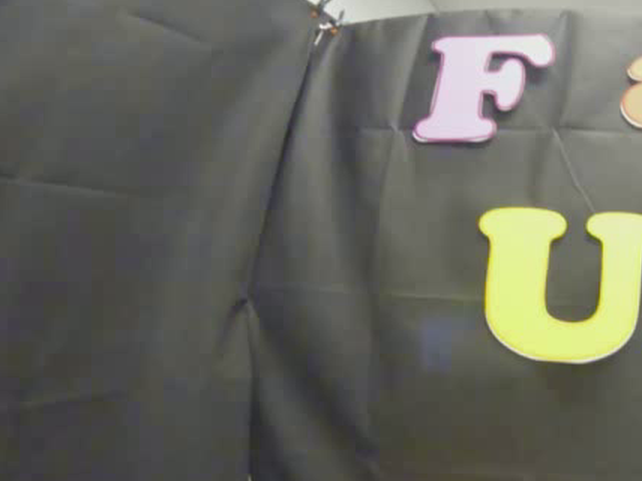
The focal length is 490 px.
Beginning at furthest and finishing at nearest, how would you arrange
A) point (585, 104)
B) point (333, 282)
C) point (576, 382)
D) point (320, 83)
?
point (320, 83), point (333, 282), point (585, 104), point (576, 382)

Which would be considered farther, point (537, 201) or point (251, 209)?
point (251, 209)

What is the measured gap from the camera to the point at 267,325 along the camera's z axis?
3.815 ft

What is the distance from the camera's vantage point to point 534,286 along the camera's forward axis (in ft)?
2.830

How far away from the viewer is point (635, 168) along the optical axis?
0.812 meters

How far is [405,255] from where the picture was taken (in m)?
1.030

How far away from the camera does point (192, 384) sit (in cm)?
101.1

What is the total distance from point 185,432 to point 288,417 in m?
0.272

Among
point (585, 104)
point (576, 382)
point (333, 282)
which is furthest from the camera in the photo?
point (333, 282)

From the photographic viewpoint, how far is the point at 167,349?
3.225ft

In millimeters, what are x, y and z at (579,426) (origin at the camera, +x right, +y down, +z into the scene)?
(476, 408, 753)

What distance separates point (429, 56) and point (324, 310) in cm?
74.7

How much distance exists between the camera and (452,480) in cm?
87.0

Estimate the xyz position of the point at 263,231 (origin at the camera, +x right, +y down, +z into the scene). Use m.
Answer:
(-0.151, -0.030, 1.236)

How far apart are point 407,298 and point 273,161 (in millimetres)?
555

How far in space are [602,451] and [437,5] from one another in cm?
328.1

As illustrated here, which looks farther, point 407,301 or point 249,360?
point 249,360

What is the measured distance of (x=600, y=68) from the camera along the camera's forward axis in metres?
0.906

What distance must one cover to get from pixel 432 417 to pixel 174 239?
711 mm

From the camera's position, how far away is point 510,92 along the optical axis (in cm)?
99.7

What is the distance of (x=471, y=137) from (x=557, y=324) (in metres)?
0.505

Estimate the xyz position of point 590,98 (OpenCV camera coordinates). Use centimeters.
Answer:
(53.8, -38.2, 90.0)

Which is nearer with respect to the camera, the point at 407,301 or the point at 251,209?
the point at 407,301
